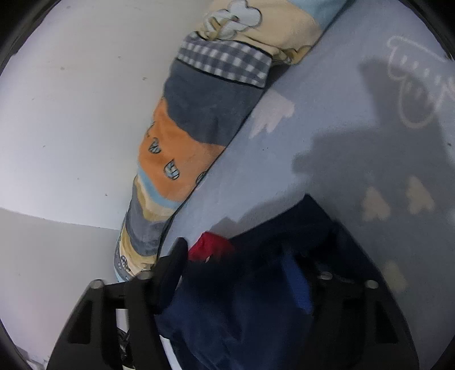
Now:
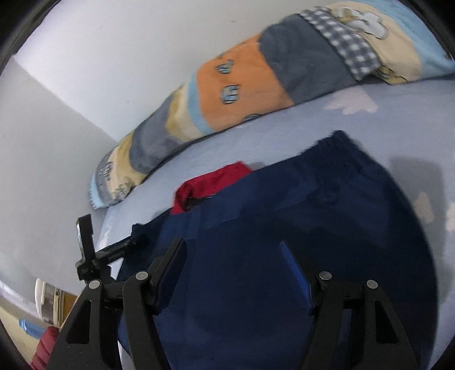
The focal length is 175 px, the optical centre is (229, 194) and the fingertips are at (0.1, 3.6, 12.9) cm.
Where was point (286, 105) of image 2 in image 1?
[220, 151]
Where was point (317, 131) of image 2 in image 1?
[254, 166]
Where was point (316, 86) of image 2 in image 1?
[232, 120]
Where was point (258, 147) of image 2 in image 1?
[218, 204]
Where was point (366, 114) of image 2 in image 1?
[287, 121]
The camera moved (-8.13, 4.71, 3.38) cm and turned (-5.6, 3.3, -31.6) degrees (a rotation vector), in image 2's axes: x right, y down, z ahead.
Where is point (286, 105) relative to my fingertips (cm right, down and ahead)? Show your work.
Match in image 1: (220, 151)
Lens distortion: too large to triangulate
Depth by eye ≈ 26.0 cm
Right of the camera ≈ 9.7 cm
Down from the camera ≈ -15.1 cm
From the fingertips = (right, down, depth) - fingertips = (9.7, -15.1, 26.0) - (0.1, 3.6, 12.9) = (9.6, -18.7, 13.1) cm
Between the fingers? no
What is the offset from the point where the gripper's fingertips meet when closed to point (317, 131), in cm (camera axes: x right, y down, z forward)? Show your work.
Match in image 1: (254, 166)
Lens distortion: too large to triangulate
Depth by eye ≈ 21.5 cm
Right of the camera ≈ 12.4 cm
Down from the camera ≈ -8.9 cm
From the fingertips = (right, down, depth) - fingertips = (12.4, -8.9, 21.5) - (0.1, 3.6, 12.9) = (12.3, -12.5, 8.6) cm
Between the fingers? no
